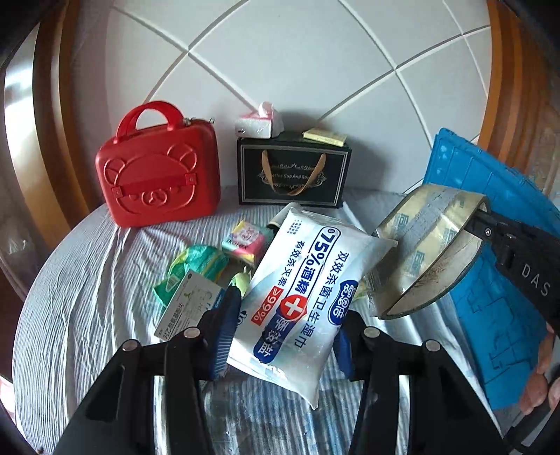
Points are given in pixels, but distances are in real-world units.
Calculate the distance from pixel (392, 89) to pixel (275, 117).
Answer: 38.8 cm
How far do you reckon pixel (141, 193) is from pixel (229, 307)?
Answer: 44.2 cm
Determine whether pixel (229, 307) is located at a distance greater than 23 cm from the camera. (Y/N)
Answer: N
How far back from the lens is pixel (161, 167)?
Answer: 38.4 cm
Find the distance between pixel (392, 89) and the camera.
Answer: 47.2 cm
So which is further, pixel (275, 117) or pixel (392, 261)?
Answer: pixel (275, 117)
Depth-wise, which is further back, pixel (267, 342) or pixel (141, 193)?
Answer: pixel (141, 193)
